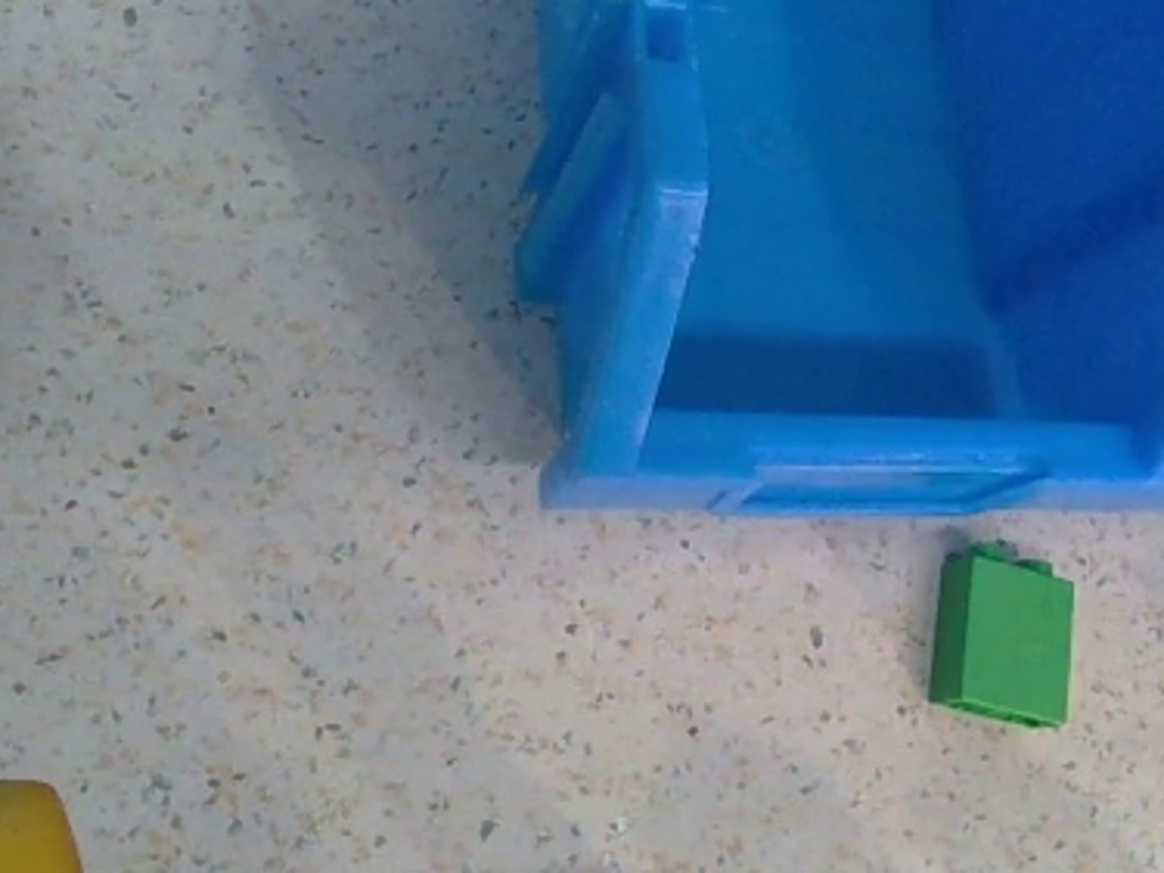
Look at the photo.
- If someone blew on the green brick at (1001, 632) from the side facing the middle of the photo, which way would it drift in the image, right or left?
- right
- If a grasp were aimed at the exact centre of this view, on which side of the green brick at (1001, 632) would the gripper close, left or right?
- left
